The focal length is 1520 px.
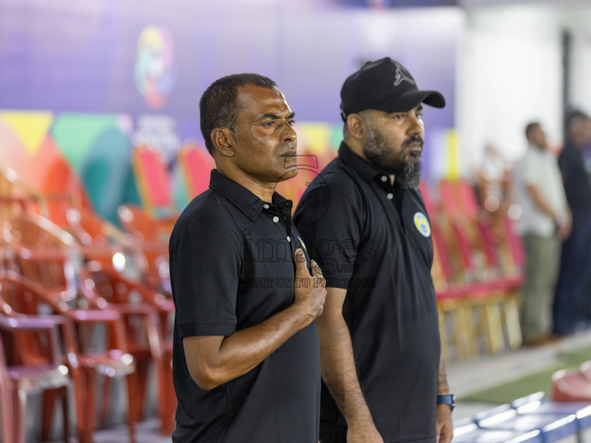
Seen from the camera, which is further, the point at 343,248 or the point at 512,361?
the point at 512,361

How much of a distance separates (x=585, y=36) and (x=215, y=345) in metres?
24.8

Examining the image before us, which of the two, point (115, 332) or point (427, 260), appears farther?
point (115, 332)

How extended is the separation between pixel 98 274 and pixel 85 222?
1640mm

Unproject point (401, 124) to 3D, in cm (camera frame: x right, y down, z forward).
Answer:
(29, -26, 409)

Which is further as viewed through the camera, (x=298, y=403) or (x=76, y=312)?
(x=76, y=312)

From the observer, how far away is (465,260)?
12371mm

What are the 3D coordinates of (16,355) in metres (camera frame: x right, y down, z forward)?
(-1.25, 0.60, 6.84)

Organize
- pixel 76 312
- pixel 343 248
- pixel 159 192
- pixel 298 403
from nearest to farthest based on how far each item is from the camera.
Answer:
pixel 298 403, pixel 343 248, pixel 76 312, pixel 159 192

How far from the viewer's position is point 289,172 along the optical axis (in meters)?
3.16

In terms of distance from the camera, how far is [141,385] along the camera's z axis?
8.43m

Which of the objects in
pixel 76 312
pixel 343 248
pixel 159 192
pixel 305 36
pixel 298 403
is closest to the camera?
pixel 298 403

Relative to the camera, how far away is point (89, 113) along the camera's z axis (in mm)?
11553

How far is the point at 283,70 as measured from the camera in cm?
1565

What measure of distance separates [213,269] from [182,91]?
10.6 m

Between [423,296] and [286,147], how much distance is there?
3.15 feet

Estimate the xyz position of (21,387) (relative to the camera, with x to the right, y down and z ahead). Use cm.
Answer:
(-116, 70, 641)

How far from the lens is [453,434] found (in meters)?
5.62

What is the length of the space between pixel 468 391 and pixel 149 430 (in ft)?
10.8

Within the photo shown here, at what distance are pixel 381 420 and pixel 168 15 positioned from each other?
9448 millimetres

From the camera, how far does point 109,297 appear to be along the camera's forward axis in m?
8.54

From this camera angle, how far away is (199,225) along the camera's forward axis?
283 cm

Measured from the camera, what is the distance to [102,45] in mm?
11677
